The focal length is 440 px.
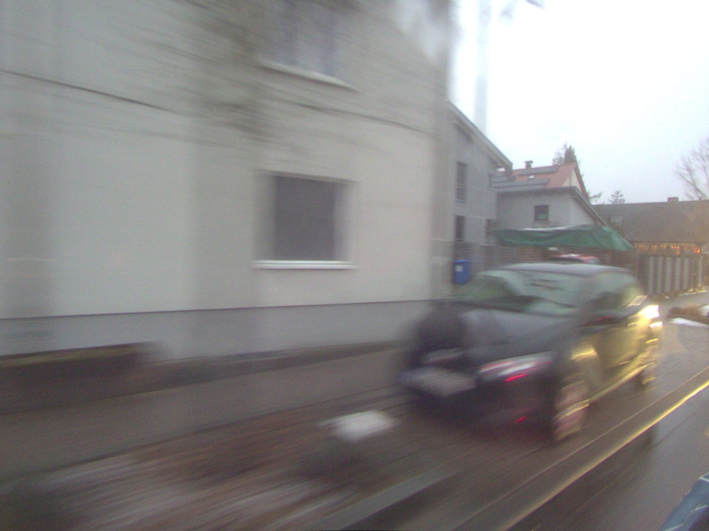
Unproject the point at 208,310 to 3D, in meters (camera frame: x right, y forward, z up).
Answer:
(-1.97, 5.96, -0.58)

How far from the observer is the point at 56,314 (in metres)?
5.12

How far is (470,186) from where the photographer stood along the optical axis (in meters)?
25.1

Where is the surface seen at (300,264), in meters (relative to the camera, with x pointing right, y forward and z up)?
(-0.80, 6.56, 0.02)

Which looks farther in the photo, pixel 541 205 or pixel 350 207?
pixel 541 205

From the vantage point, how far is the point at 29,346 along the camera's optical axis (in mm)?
4931

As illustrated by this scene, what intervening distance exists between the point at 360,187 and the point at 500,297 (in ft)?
9.05

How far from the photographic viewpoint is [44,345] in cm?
506

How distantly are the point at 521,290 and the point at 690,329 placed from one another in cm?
636

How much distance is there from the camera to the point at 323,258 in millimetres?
6876

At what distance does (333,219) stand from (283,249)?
94 centimetres

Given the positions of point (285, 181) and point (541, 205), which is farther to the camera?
point (541, 205)

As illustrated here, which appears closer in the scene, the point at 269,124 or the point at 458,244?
the point at 269,124

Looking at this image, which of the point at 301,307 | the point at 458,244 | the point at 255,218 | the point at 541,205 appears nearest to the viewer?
the point at 255,218

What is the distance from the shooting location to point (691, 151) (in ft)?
39.1

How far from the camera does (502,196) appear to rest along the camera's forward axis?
29258mm

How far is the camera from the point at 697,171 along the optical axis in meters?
12.0

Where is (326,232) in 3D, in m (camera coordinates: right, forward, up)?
(-0.44, 6.91, 0.50)

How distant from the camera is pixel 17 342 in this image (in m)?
4.95

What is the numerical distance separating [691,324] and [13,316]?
1276 centimetres

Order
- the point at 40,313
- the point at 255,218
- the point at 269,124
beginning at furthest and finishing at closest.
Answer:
the point at 255,218
the point at 40,313
the point at 269,124

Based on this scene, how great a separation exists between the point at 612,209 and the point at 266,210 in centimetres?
5712

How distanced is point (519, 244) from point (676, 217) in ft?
132
